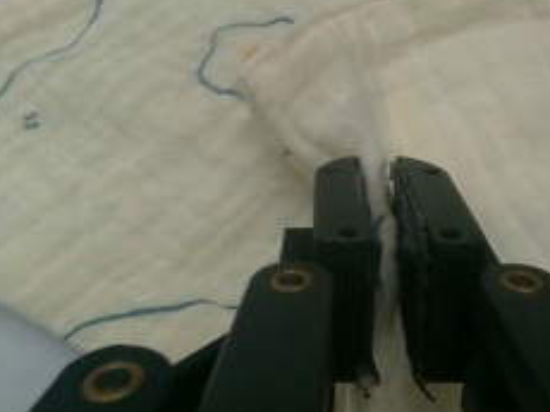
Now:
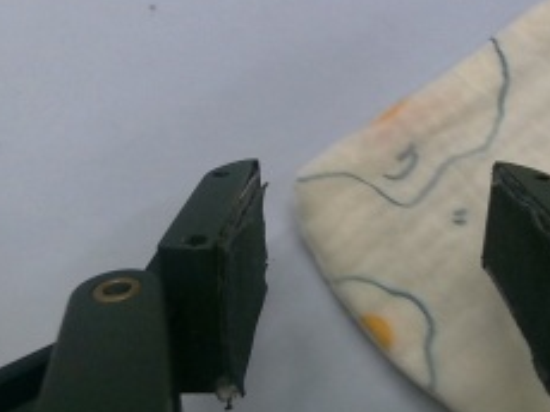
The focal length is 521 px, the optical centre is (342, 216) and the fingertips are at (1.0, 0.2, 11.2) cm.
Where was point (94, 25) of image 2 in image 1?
out of view
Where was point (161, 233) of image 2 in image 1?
out of view
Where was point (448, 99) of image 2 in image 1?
[27, 4]
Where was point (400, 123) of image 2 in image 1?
out of view
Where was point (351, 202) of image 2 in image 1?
out of view
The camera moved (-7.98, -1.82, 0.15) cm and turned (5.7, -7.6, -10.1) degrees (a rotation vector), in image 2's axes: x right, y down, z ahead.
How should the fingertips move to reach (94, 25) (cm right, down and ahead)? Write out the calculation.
Match in image 1: out of view, so can't triangulate
Estimated depth ≈ 15.4 cm
Right of the camera = (x - centre x) × depth / focal length = (94 - 342) × 15.4 / 521 = -7.3 cm
Down from the camera = (y - centre y) × depth / focal length = (25 - 216) × 15.4 / 521 = -5.6 cm
Offset = (right, down, depth) - fingertips = (-7.3, -5.6, 15.4) - (1.0, 0.2, 11.2) = (-8.3, -5.8, 4.2) cm
Between the fingers? no
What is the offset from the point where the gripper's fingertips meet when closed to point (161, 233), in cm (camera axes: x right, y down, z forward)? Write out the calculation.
Match in image 1: out of view, so can't triangulate
Estimated depth ≈ 12.3 cm
Right of the camera = (x - centre x) × depth / focal length = (161 - 342) × 12.3 / 521 = -4.3 cm
Down from the camera = (y - centre y) × depth / focal length = (233 - 216) × 12.3 / 521 = 0.4 cm
Offset = (right, down, depth) - fingertips = (-4.3, 0.4, 12.3) - (1.0, 0.2, 11.2) = (-5.3, 0.2, 1.1) cm
Between the fingers? no
